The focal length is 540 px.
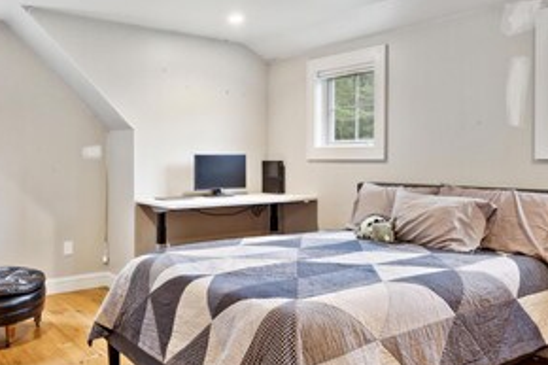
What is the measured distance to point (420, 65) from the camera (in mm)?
4056

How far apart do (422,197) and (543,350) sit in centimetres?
113

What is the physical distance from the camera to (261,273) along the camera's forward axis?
2495 millimetres

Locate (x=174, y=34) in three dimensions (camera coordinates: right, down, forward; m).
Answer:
(-0.90, -1.36, 4.85)

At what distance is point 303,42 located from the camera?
4934 mm

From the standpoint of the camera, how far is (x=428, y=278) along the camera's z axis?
247cm

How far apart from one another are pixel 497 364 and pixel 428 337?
0.57 m

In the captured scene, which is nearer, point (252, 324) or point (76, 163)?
point (252, 324)

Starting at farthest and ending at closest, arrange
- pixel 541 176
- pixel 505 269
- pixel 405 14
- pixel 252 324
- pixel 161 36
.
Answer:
pixel 161 36, pixel 405 14, pixel 541 176, pixel 505 269, pixel 252 324

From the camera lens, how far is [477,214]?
3298mm

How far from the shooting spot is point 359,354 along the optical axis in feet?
6.55

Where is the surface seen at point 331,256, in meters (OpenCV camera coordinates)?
(0.32, 0.40, 2.98)

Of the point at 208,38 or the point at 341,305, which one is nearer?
the point at 341,305

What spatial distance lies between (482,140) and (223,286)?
89.6 inches

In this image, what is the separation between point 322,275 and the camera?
2489 mm

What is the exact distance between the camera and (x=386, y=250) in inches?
126

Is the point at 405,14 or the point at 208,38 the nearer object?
the point at 405,14

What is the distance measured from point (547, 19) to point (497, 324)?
1.92 metres

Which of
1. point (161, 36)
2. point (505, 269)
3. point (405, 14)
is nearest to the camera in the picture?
point (505, 269)

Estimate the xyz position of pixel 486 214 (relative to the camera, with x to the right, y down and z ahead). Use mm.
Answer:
(1307, 190, 3297)

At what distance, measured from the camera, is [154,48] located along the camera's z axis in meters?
4.71

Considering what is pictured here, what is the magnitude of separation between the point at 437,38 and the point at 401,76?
414 mm

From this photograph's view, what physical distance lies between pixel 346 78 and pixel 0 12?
2911 mm
